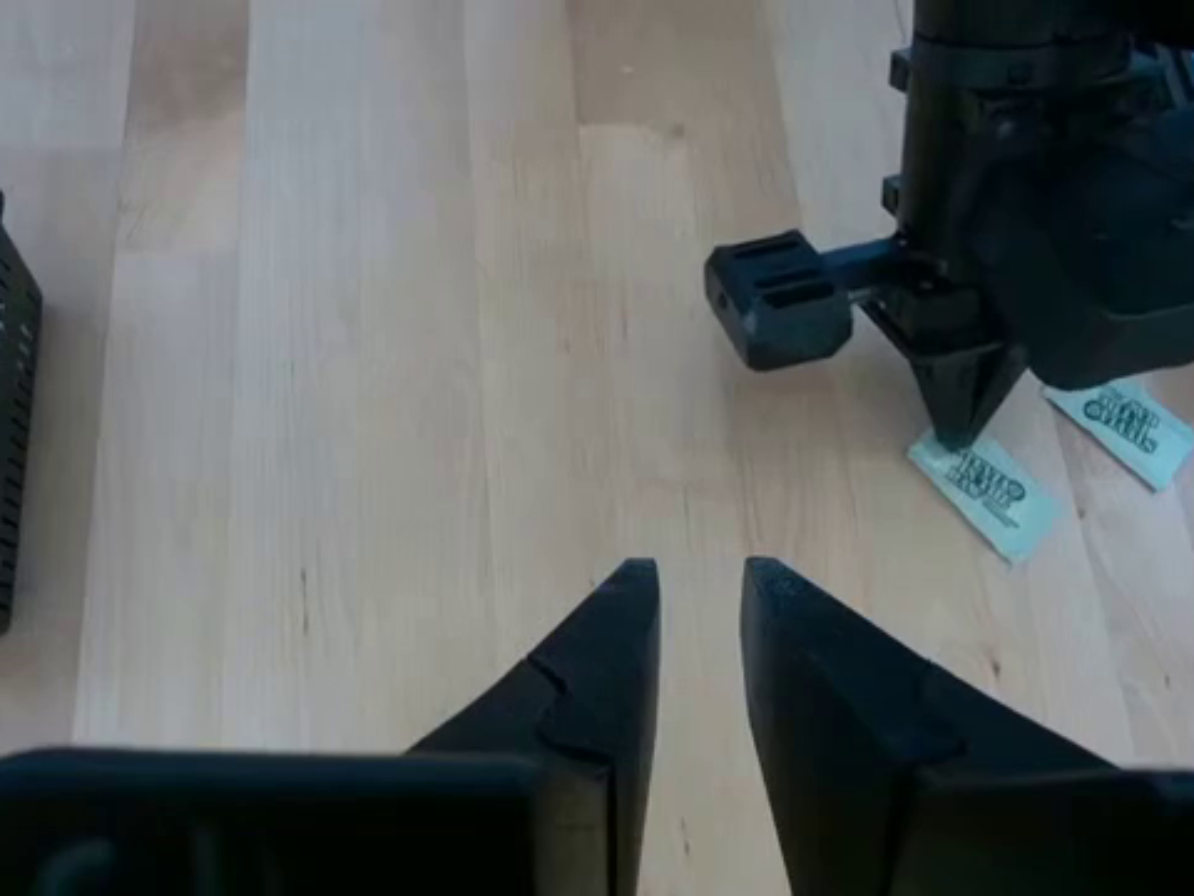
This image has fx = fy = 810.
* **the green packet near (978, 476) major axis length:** 4.8 centimeters.
